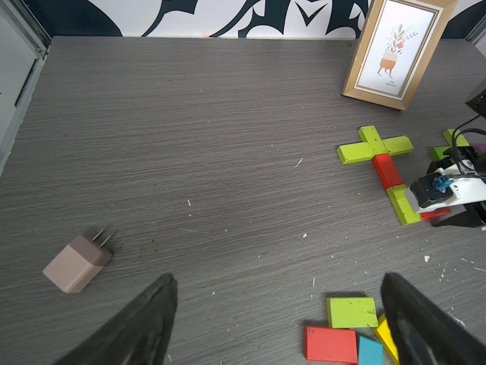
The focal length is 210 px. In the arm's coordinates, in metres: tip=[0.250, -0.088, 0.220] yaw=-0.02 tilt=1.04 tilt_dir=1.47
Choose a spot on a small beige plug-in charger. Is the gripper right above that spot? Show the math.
Small beige plug-in charger: at (83, 257)
Where the gripper would land: (252, 302)
Error right in the image ≈ -0.197 m
Error up in the image ≈ 0.040 m
Image right, in the arm's axes = (cos(yaw), sin(yaw)) = (cos(-0.02), sin(-0.02)) = (1.000, -0.020)
Image up, in the arm's axes = (-sin(yaw), cos(yaw)) = (0.020, 1.000)
Move = error right · image right + error up · image up = -0.197 · (1.000, -0.020) + 0.040 · (0.020, 1.000) = (-0.196, 0.044) m
Target = tip + move = (0.250, -0.088) + (-0.196, 0.044) = (0.054, -0.044) m
Distance to move = √((-0.196)² + 0.044²) = 0.201 m
Lined up (within 0.02 m)? 0.201 ≥ 0.02, so no
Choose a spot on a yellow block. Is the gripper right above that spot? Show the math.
Yellow block: at (383, 335)
Where the gripper would land: (252, 302)
Error right in the image ≈ 0.161 m
Error up in the image ≈ -0.032 m
Image right, in the arm's axes = (cos(yaw), sin(yaw)) = (cos(-0.02), sin(-0.02)) = (1.000, -0.020)
Image up, in the arm's axes = (-sin(yaw), cos(yaw)) = (0.020, 1.000)
Move = error right · image right + error up · image up = 0.161 · (1.000, -0.020) + (-0.032) · (0.020, 1.000) = (0.160, -0.035) m
Target = tip + move = (0.250, -0.088) + (0.160, -0.035) = (0.410, -0.123) m
Distance to move = √(0.160² + (-0.035)²) = 0.164 m
Lined up (within 0.02 m)? 0.164 ≥ 0.02, so no
